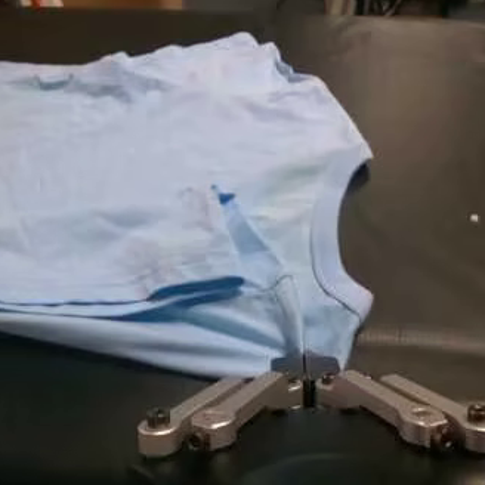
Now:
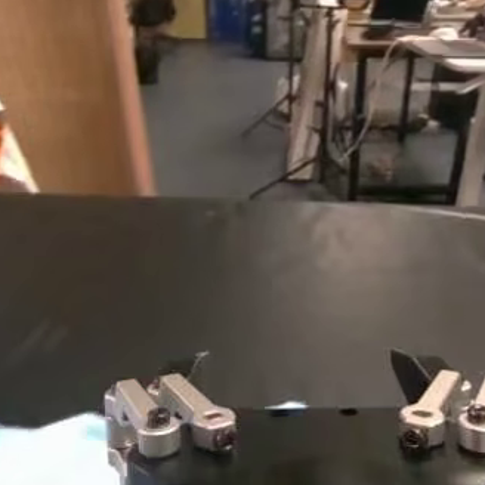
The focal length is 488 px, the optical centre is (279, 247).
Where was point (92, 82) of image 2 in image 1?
out of view
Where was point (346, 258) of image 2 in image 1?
[369, 53]
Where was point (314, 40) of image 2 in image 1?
out of view
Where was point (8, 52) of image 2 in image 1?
out of view
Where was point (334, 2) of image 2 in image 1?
out of view
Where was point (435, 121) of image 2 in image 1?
out of view
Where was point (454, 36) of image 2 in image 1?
out of view
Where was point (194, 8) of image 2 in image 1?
out of view
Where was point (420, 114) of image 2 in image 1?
out of view
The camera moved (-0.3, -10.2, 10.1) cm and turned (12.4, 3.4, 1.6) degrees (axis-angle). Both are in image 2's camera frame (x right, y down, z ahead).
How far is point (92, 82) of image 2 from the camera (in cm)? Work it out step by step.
Same point in image 1: out of view, so can't triangulate
Depth ≈ 181.0 cm
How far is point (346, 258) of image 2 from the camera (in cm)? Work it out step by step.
Same point in image 1: (369, 53)
Lens distortion: small
Corrected for the turn = (369, 53) rotated by (-12.4, -3.4, -1.6) degrees = (331, 167)
Disparity in y = 167 - 258 = -91 px
Pixels from centre = 167 - 247 = -80 px
Depth = (focal length * move down - pixels from centre * move ahead) / disparity = (488 * (-10.2) - (-80) * 10.1) / (-91) = (-4977.6 - (-808)) / (-91) = -4169.6 / (-91) = 45.8 cm
